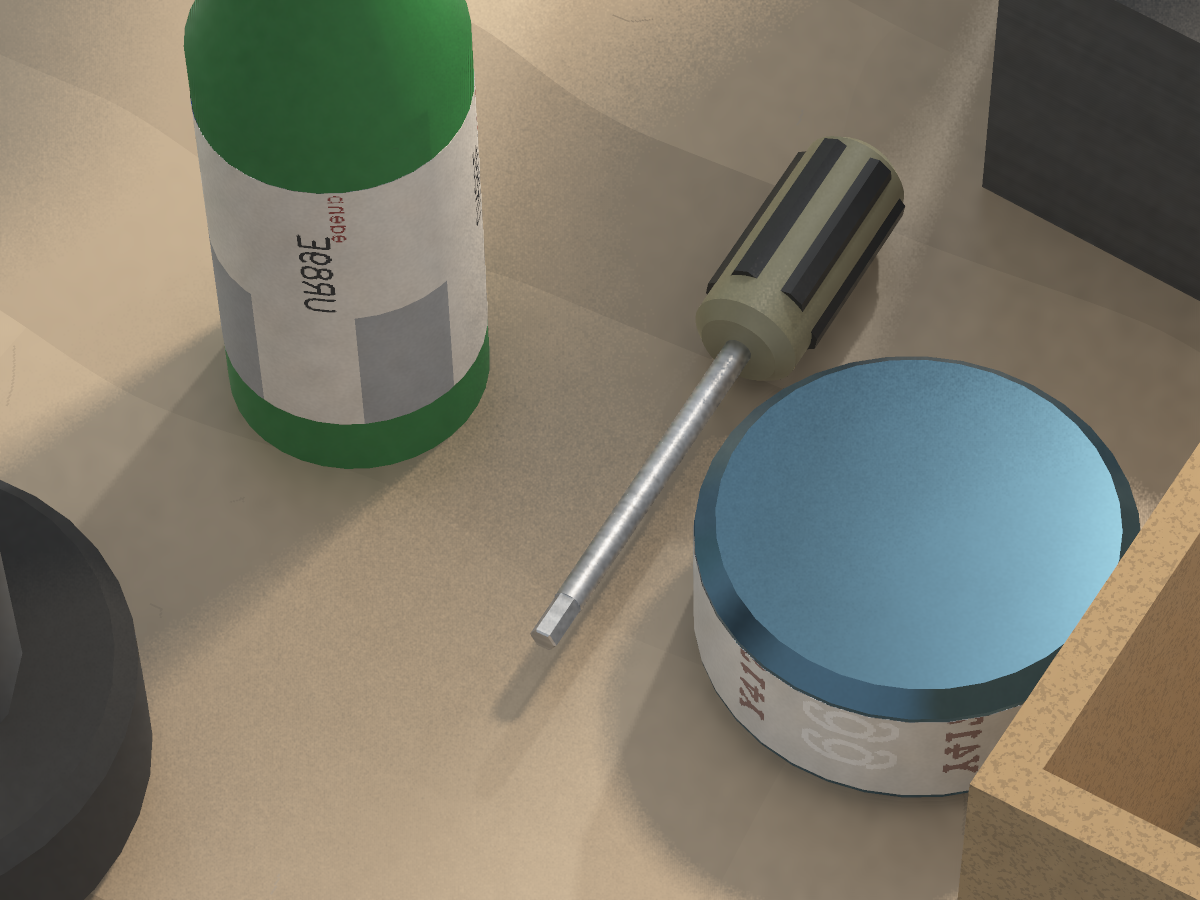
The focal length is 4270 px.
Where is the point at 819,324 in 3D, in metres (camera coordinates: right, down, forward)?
(0.044, -0.025, 0.864)

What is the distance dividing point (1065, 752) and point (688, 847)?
0.138 m

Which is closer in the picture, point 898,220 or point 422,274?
point 422,274

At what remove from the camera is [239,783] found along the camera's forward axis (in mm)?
816

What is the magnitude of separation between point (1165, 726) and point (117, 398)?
9.50 inches

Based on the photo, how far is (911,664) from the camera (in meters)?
0.788

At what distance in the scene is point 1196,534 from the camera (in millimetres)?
701

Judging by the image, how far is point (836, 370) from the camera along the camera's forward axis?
2.725ft

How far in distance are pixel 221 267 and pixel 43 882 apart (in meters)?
0.128

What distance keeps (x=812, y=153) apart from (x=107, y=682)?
0.194m

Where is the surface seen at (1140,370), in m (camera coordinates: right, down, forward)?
(0.111, -0.016, 0.873)

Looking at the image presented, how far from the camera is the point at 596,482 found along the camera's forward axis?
857 millimetres

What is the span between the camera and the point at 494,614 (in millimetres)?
838

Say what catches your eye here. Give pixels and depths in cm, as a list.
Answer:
- screwdriver (759, 319): 85.3 cm

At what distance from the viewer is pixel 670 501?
854 millimetres

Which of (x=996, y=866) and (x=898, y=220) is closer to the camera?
(x=996, y=866)

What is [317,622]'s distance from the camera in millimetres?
838
